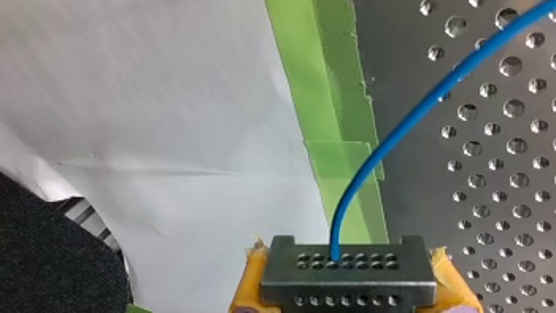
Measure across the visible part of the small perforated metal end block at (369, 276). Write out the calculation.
Real span ≈ 4.0 cm
Endpoints: (264, 276), (432, 276)
Span in pixels = 432 − 264 = 168 px
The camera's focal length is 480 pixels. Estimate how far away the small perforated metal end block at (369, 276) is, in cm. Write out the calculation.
Depth = focal length × real span / span in pixels = 480 × 4.0 / 168 = 11.4 cm
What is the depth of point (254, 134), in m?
0.282
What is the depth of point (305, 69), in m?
0.238
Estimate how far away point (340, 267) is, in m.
0.116
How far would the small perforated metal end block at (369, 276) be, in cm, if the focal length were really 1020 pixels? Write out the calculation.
Depth = focal length × real span / span in pixels = 1020 × 4.0 / 168 = 24.3 cm
